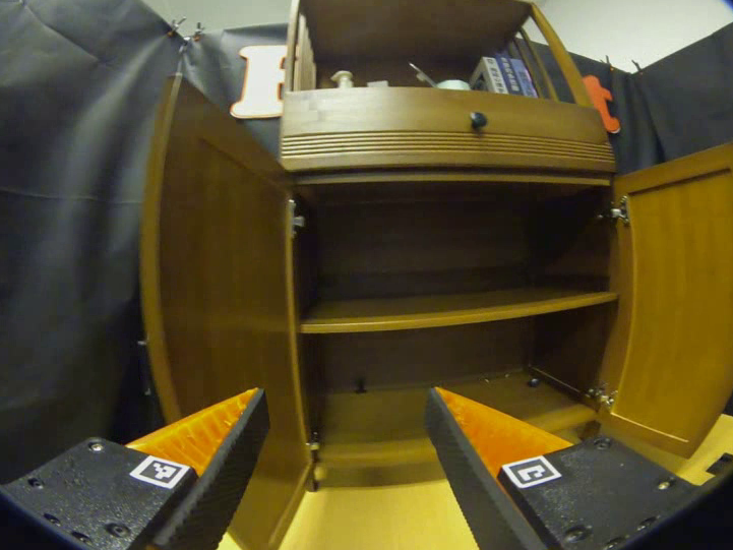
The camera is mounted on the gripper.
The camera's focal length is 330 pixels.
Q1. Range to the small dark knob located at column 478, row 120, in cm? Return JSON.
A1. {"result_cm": 40.3}

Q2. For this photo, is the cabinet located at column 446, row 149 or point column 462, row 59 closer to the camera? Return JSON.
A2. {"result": "cabinet located at column 446, row 149"}

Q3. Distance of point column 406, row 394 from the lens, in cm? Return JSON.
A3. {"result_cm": 83.3}

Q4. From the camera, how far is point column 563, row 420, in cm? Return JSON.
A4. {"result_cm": 50.2}

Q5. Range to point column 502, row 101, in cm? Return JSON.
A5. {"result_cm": 41.5}

